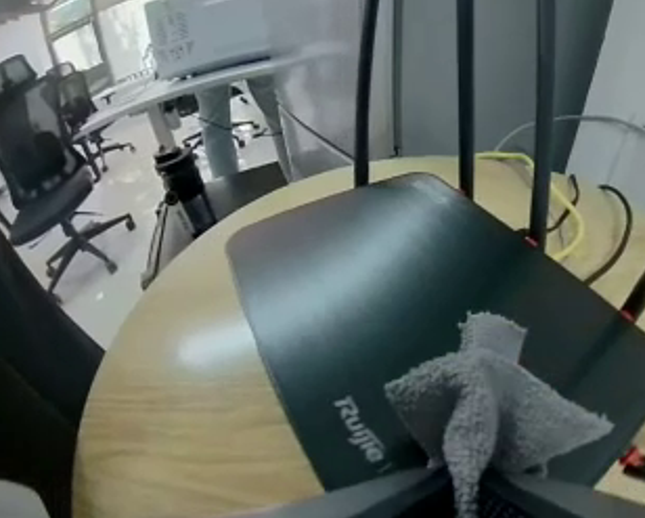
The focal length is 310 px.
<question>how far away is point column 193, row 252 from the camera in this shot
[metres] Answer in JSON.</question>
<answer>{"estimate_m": 0.321}</answer>
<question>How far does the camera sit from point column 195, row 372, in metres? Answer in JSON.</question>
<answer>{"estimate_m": 0.218}</answer>
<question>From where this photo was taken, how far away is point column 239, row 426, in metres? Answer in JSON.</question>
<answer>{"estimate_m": 0.180}</answer>
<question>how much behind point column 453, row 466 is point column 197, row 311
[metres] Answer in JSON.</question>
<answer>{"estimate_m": 0.178}</answer>
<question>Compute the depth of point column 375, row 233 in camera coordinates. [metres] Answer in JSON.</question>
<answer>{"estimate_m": 0.208}</answer>
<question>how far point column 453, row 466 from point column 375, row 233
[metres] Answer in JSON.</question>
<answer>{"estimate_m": 0.151}</answer>
